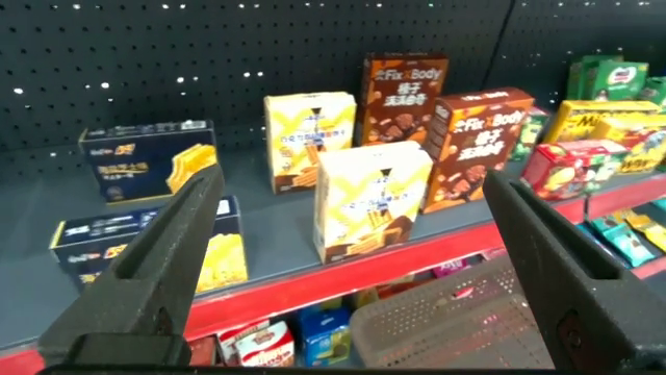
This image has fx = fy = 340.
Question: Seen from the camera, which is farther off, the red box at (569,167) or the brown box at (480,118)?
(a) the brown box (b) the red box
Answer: (b) the red box

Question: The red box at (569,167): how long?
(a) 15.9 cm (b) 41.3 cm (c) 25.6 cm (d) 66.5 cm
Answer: (a) 15.9 cm

